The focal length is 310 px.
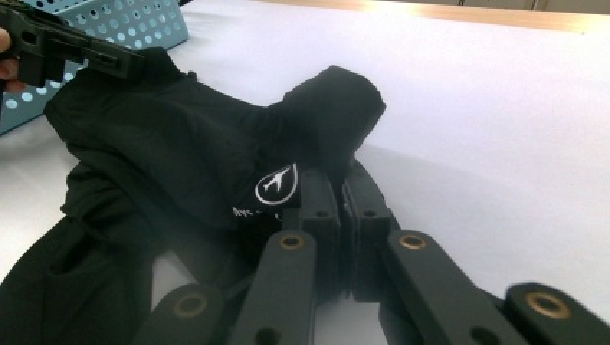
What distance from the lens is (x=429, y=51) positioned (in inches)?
12.17

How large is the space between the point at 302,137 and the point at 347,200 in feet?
0.178

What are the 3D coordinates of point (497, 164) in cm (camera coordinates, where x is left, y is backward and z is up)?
(-12.1, -19.6, 0.5)

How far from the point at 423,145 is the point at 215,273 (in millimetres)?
158

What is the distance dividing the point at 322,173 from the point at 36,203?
25.0 centimetres

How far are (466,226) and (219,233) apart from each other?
0.135m

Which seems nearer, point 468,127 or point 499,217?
point 499,217

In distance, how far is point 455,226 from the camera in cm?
17.1

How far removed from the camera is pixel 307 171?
0.376 ft

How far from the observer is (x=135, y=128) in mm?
214

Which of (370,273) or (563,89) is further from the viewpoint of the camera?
(563,89)

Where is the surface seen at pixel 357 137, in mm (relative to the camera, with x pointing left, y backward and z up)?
(-21, -123, 14)

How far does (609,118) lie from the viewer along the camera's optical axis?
20.8 cm

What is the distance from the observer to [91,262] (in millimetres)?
180

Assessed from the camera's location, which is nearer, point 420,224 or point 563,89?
point 420,224

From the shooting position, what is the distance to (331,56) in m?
0.333

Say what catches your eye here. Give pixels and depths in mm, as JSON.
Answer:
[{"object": "white logo", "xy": [276, 181], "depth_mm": 139}]

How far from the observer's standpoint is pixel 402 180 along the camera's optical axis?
0.200 metres
